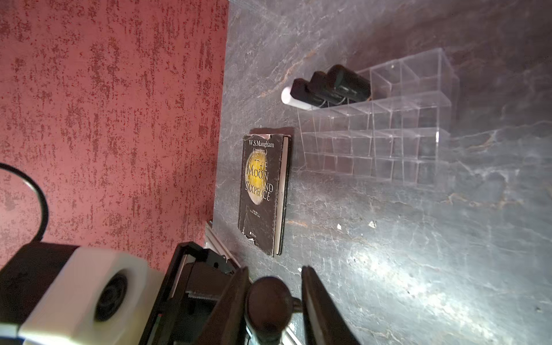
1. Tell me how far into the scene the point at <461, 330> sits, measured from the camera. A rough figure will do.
18 cm.
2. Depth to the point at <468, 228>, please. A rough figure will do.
17 cm.
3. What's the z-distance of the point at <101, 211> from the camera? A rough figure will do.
52 cm.
